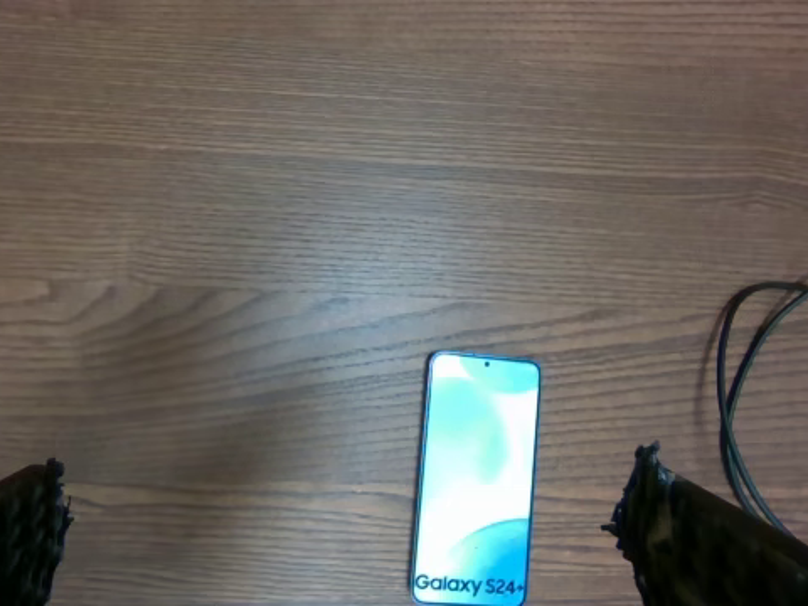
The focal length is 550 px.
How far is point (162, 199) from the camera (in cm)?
34.9
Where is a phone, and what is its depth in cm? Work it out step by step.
Position in the image: (480, 426)
Edge pixels: (420, 476), (532, 484)
Apparent span = √((532 - 420)² + (484 - 476)²) = 112 px
Real span ≈ 7.4 cm
Depth = focal length × real span / apparent span = 550 × 7.4 / 112 = 36.3 cm
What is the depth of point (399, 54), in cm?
37.4
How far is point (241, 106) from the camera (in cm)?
35.9
